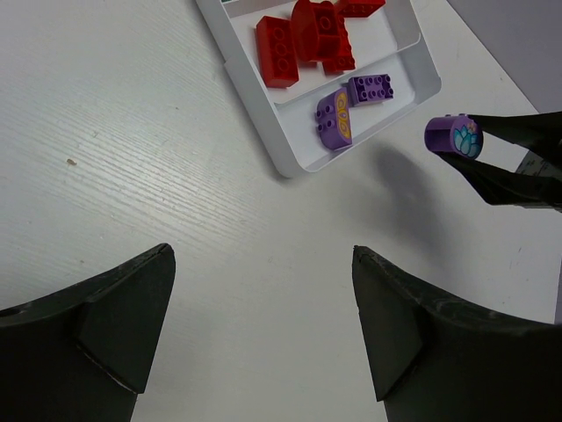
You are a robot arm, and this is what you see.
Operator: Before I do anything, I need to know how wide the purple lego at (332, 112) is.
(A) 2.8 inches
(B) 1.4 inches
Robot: B
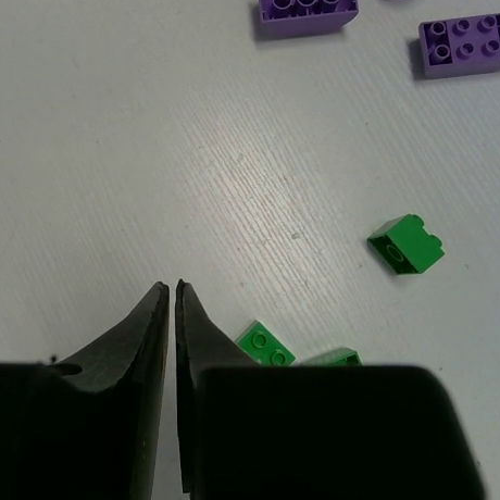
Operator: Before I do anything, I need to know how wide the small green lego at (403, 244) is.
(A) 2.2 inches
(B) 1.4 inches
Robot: B
